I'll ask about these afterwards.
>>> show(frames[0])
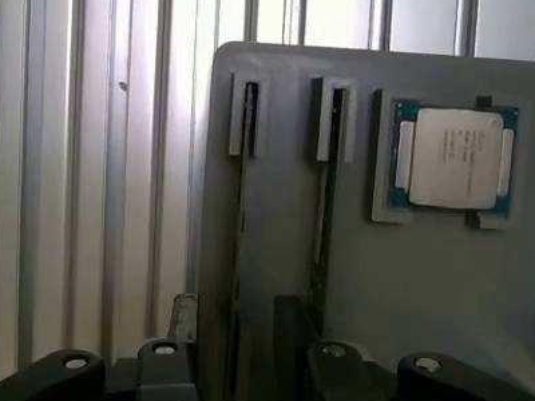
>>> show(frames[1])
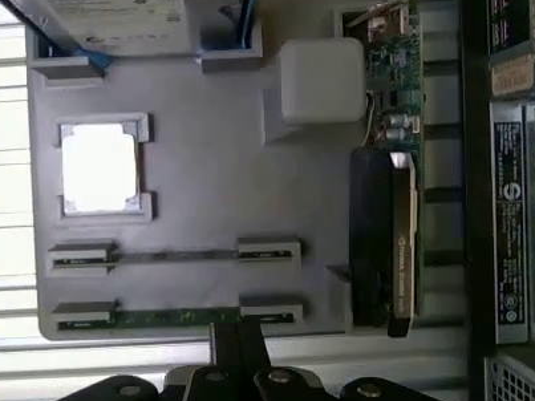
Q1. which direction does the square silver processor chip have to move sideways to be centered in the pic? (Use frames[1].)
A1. right

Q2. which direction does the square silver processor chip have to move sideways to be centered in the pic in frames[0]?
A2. left

